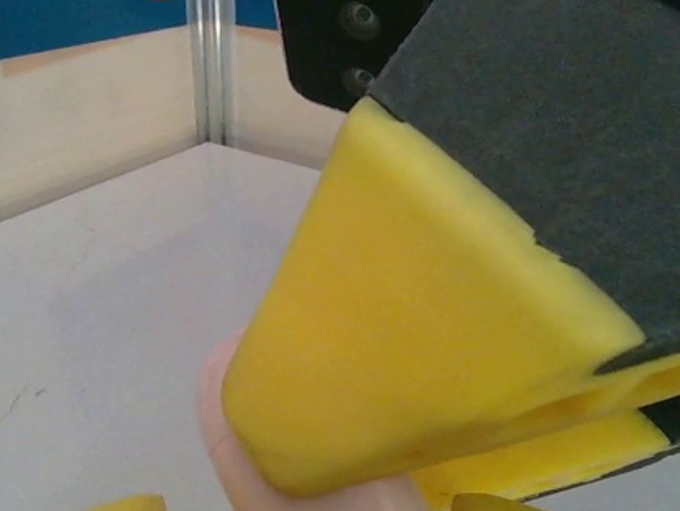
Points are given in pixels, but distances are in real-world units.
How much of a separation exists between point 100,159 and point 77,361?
1.143 ft

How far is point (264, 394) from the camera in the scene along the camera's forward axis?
69 millimetres

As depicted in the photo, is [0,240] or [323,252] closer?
[323,252]

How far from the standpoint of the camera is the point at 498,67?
0.065 m

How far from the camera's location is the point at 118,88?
2.228 feet

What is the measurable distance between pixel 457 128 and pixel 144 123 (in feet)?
2.346

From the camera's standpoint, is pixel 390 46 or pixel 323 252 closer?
pixel 323 252

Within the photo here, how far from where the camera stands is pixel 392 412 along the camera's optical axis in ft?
0.198

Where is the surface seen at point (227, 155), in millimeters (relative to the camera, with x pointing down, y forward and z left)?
(-113, 730, 129)

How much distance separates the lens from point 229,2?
746 millimetres

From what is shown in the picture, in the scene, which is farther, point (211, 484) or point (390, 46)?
point (211, 484)

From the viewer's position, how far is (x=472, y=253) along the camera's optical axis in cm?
5.6

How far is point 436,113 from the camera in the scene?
0.063 metres

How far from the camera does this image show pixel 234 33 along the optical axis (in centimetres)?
76.2

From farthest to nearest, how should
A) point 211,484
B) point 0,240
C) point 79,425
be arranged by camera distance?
point 0,240
point 79,425
point 211,484

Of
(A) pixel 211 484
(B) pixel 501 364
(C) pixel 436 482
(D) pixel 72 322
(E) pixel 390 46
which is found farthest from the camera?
(D) pixel 72 322

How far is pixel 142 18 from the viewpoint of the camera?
0.685 m

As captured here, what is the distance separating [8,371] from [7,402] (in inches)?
1.20

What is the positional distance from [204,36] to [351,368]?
0.759 meters

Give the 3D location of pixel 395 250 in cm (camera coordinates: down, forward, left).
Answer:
(0.0, 6.0, -0.5)

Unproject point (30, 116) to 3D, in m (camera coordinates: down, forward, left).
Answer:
(-0.132, 0.595, 0.294)

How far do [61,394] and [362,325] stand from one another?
1.152 feet

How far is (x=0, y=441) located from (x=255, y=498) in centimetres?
31.4
